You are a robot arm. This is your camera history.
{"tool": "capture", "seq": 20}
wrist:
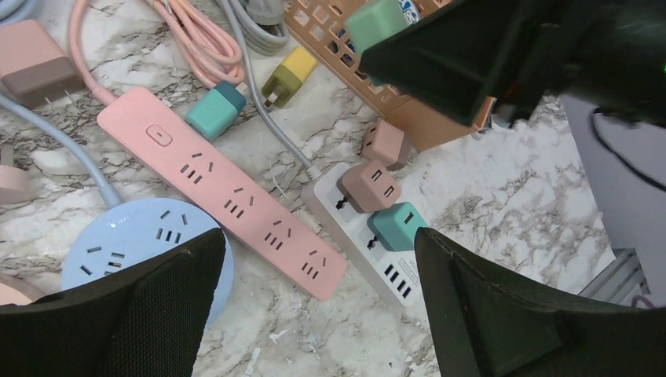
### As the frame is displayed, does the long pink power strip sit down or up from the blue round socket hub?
up

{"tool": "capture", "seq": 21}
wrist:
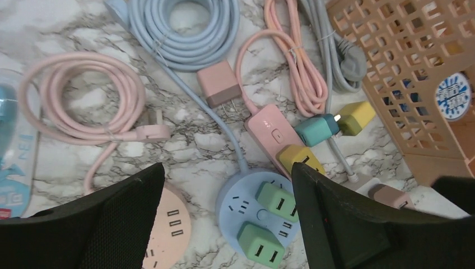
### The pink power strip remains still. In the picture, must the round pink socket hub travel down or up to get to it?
up

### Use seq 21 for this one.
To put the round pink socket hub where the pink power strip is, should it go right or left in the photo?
right

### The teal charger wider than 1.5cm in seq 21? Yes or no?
yes

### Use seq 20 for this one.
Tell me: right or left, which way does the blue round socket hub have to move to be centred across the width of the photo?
right

